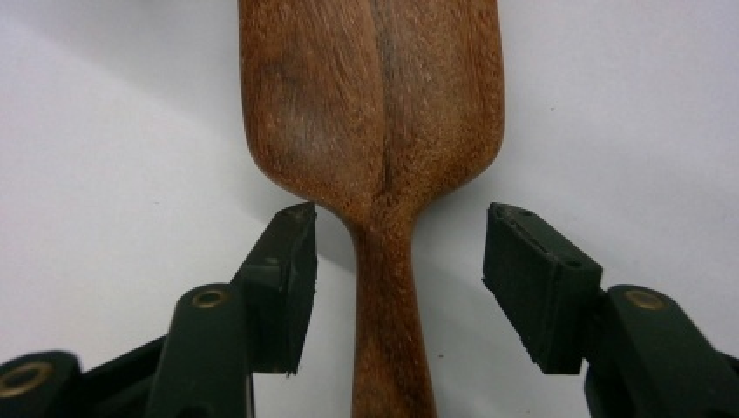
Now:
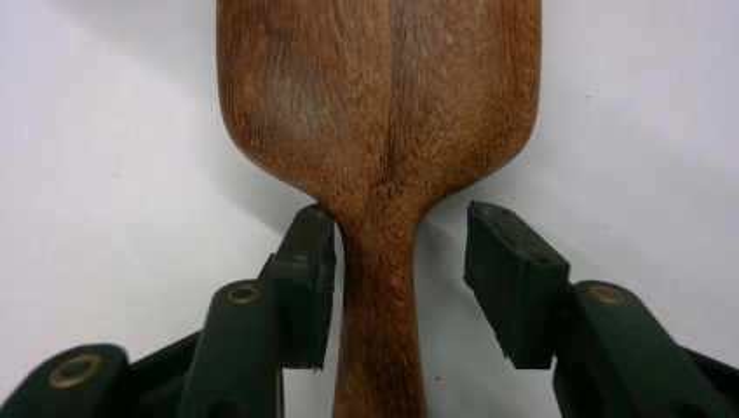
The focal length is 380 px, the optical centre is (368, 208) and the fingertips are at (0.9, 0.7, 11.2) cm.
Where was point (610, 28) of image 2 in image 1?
[567, 50]
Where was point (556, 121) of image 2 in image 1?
[525, 131]
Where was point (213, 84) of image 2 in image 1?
[238, 122]
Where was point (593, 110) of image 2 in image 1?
[558, 121]
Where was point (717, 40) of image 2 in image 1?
[656, 55]
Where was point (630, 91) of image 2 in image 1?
[587, 102]
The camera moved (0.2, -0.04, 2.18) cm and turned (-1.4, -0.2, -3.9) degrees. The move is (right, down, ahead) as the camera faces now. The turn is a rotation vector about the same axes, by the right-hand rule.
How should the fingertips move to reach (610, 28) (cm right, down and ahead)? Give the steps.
In image 1: (567, 50)
Lens distortion: small
Without the rotation = (567, 50) rotated by (1.4, 0.2, 3.9) degrees = (581, 53)
Parallax in x = 581 − 610 = -29 px
Pixels from centre = 581 − 368 = 213 px
Depth = (focal length × move right − pixels from centre × move ahead) ÷ parallax = (380 × 0.2 − 213 × 2.18) ÷ (-29) = (76 − 464.34) ÷ (-29) = -388.34 ÷ (-29) = 13.4 cm
Right of the camera = (x − centre x) × depth ÷ focal length = (610 − 368) × 13.4 ÷ 380 = 8.5 cm
Down from the camera = (y − centre y) × depth ÷ focal length = (28 − 208) × 13.4 ÷ 380 = -6.3 cm
From the fingertips = (right, down, depth) − fingertips = (8.5, -6.3, 13.4) − (0.9, 0.7, 11.2) = (7.6, -7.0, 2.2) cm
Between the fingers? no
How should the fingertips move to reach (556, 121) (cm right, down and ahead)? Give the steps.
In image 1: (525, 131)
Lens distortion: small
Without the rotation = (525, 131) rotated by (1.4, 0.2, 3.9) degrees = (533, 132)
Parallax in x = 533 − 556 = -23 px
Pixels from centre = 533 − 368 = 165 px
Depth = (focal length × move right − pixels from centre × move ahead) ÷ parallax = (380 × 0.2 − 165 × 2.18) ÷ (-23) = (76 − 359.7) ÷ (-23) = -283.7 ÷ (-23) = 12.3 cm
Right of the camera = (x − centre x) × depth ÷ focal length = (556 − 368) × 12.3 ÷ 380 = 6.1 cm
Down from the camera = (y − centre y) × depth ÷ focal length = (121 − 208) × 12.3 ÷ 380 = -2.8 cm
From the fingertips = (right, down, depth) − fingertips = (6.1, -2.8, 12.3) − (0.9, 0.7, 11.2) = (5.2, -3.5, 1.1) cm
Between the fingers? no
